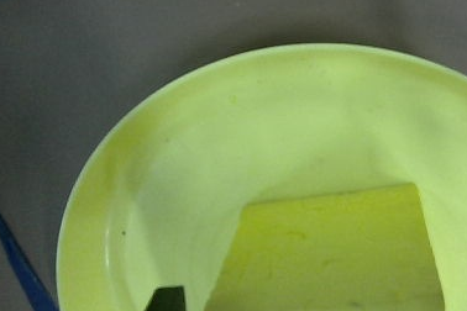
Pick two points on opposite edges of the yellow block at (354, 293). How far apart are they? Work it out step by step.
Physical span ≈ 6.2 cm
Edge pixels: (206, 308), (439, 286)
Apparent span = sqrt((439 - 206)^2 + (308 - 286)^2) = 234 px
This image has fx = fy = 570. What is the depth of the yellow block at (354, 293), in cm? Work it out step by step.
Depth = focal length * physical span / apparent span = 570 * 6.2 / 234 = 15.1 cm
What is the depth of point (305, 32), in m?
0.189
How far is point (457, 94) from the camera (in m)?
0.181
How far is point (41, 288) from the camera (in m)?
0.229
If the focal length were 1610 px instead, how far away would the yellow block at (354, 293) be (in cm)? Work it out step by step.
Depth = focal length * physical span / apparent span = 1610 * 6.2 / 234 = 42.7 cm
